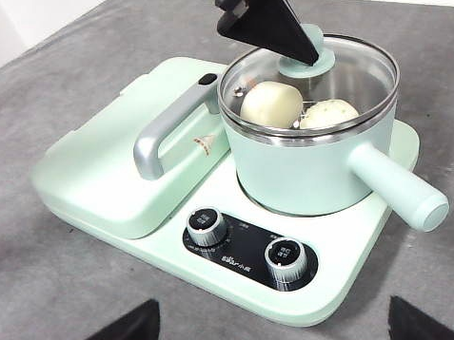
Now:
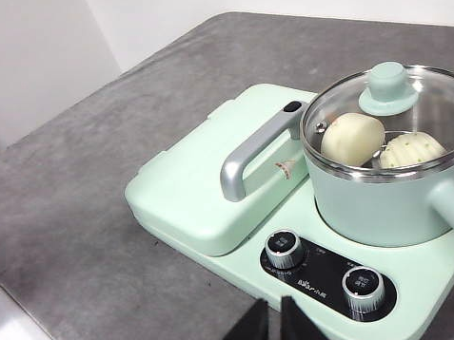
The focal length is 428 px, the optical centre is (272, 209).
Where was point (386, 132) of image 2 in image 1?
[304, 102]
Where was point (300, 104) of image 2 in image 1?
[216, 76]
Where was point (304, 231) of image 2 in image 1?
[226, 207]
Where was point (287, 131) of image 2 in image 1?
[204, 105]
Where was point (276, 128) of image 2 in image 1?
[192, 101]
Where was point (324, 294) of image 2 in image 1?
[248, 268]
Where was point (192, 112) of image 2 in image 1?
[106, 90]
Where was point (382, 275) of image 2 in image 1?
[303, 245]
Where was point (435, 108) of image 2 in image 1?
[350, 78]
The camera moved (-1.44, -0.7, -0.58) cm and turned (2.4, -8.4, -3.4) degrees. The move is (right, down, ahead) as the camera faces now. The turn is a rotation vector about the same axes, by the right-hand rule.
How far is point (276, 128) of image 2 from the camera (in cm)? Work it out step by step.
Match in image 1: (192, 101)
Lens distortion: small
Corrected for the turn = (192, 101) rotated by (-2.4, 8.4, 3.4) degrees = (262, 119)
Parallax in x = 262 - 276 = -14 px
Pixels from centre = 262 - 272 = -10 px
Depth = (focal length · move right - pixels from centre · move ahead) / parallax = (428 · (-1.44) - (-10) · (-0.58)) / (-14) = (-616.32 - 5.8) / (-14) = -622.12 / (-14) = 44.4 cm
